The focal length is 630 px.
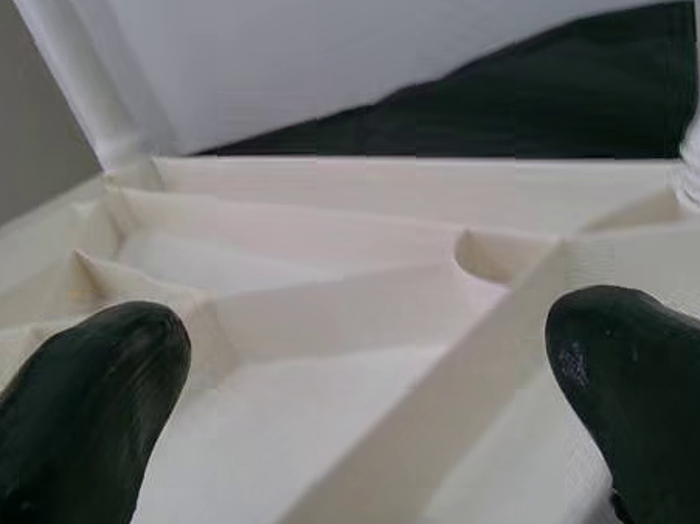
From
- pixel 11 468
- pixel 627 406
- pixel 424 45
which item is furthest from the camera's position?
pixel 424 45

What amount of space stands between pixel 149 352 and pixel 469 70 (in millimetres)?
423

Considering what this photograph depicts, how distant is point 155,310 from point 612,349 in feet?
0.214

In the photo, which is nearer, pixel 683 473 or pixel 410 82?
pixel 683 473

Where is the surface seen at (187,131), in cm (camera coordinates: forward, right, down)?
(55.2, -14.6, -11.7)

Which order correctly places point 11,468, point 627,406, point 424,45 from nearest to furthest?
point 11,468 → point 627,406 → point 424,45

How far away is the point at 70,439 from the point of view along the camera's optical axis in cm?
6.2

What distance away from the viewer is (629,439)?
8.2 centimetres

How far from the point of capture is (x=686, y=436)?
7.1 cm

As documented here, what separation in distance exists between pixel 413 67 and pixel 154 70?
0.223m

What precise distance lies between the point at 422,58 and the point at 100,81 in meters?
0.282

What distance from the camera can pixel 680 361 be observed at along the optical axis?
0.075 metres

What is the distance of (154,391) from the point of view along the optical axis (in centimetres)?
8.7

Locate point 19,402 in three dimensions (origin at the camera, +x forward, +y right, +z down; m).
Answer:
(0.065, -0.035, 0.015)

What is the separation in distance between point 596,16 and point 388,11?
147 mm

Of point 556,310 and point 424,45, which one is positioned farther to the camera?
point 424,45

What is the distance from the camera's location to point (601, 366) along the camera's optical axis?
3.47 inches

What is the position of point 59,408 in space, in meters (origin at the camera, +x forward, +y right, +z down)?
(0.064, -0.031, 0.015)

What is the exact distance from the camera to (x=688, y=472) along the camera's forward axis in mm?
70

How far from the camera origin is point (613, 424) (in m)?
0.085

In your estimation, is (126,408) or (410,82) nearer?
(126,408)

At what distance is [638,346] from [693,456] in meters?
0.015

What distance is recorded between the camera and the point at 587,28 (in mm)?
455
